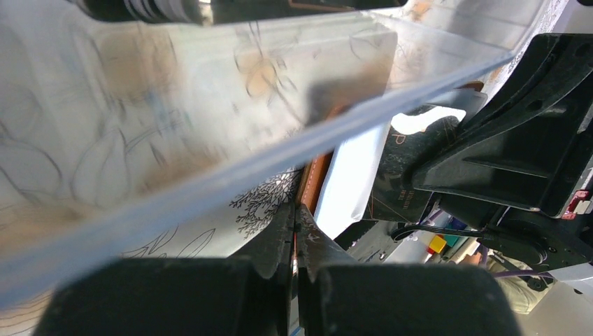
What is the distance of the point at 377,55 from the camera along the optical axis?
141 mm

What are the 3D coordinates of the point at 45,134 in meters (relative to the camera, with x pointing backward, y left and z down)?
(-0.064, 0.054, -0.008)

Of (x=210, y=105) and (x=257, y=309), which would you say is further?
(x=210, y=105)

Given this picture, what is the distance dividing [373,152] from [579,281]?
0.935 ft

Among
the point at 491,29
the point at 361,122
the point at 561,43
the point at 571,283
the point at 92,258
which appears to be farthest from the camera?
the point at 571,283

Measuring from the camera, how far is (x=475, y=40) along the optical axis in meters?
0.228

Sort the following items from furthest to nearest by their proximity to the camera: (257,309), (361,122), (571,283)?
(571,283) → (361,122) → (257,309)

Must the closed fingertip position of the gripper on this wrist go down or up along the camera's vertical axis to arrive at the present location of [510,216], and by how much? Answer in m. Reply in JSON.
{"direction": "down", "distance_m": 0.029}

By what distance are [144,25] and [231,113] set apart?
0.116 ft

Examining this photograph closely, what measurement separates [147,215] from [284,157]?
57 millimetres

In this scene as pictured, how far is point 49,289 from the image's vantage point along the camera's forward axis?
0.082m

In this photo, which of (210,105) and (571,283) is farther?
(571,283)

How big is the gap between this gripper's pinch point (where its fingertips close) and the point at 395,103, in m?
0.082

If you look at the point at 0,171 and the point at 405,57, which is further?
the point at 405,57

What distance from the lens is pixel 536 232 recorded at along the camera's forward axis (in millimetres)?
296

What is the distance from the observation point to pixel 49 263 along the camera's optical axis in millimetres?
78

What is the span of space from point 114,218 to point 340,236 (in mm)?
185

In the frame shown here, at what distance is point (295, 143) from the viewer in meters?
0.129

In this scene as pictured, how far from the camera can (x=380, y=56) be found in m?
0.143

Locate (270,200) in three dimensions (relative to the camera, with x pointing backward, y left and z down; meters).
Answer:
(-0.138, 0.013, 0.013)

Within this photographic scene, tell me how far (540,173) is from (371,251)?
174 millimetres

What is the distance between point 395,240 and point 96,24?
34.7 cm

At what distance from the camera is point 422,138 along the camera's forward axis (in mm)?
189

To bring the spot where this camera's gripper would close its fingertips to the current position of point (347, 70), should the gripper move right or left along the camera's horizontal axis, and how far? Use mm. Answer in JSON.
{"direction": "right", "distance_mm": 24}

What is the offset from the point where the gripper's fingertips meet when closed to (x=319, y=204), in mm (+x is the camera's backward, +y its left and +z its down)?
(-13, -14, -1)

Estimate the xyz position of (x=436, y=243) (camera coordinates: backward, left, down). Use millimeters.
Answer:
(-701, -323, 169)

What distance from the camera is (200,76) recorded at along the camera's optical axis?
82 mm
